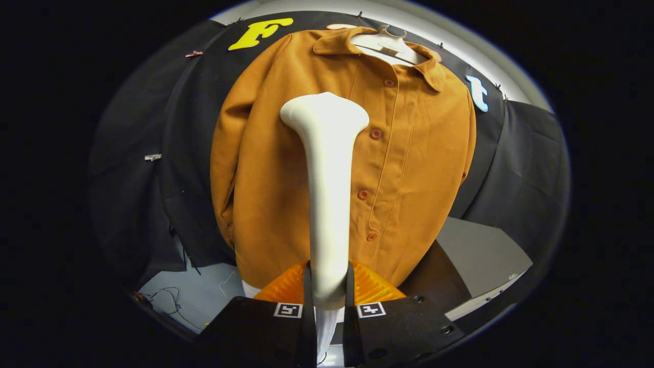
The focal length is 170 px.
**Question:** distance from camera to the jacket @ (409, 168)? Report lengths in cm. Answer in a sentence.
**Answer:** From the look of it, the jacket @ (409, 168) is 23.0 centimeters from the camera.

**Question:** What's the straight distance from the point at (436, 140) over to the hanging shirt @ (286, 179)? Report lengths in cm. Answer in a sentence.
**Answer:** In the real scene, the point at (436, 140) and the hanging shirt @ (286, 179) are separated by 24.1 centimeters, point to point.

**Question:** Out of the garment steamer @ (327, 204) and the hanging shirt @ (286, 179), which one is the farther away? Answer in a sentence.
**Answer:** Between the garment steamer @ (327, 204) and the hanging shirt @ (286, 179), the object deeper in the scene is the hanging shirt.

**Question:** checking depth order, the point at (436, 140) or the point at (219, 214) nearer the camera? Answer in a sentence.
**Answer:** When the point at (436, 140) and the point at (219, 214) are compared by distance to the camera, the closer is the point at (436, 140).

**Question:** i need the depth for the point at (451, 198)
Report lengths in cm. Answer in a sentence.
**Answer:** The camera is separated from the point at (451, 198) by 23.8 centimeters.

